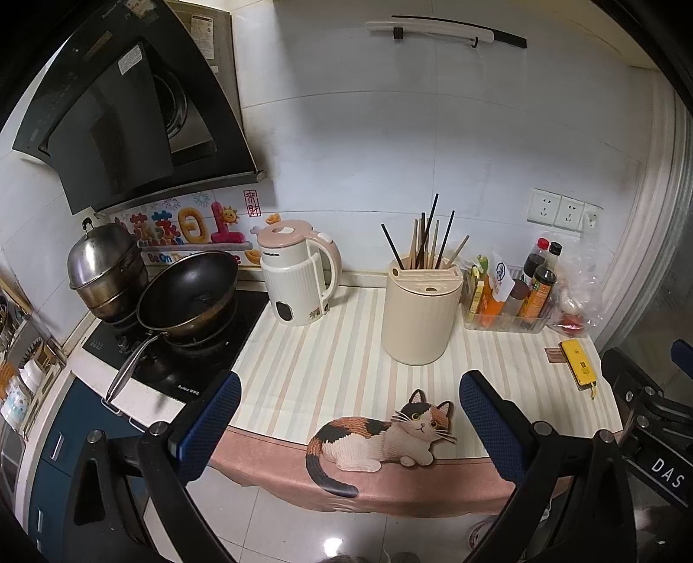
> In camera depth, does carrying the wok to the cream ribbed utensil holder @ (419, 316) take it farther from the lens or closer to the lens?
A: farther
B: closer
B: closer
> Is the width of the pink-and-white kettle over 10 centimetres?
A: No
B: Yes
B: Yes
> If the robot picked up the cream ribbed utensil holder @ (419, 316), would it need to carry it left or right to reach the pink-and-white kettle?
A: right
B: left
B: left
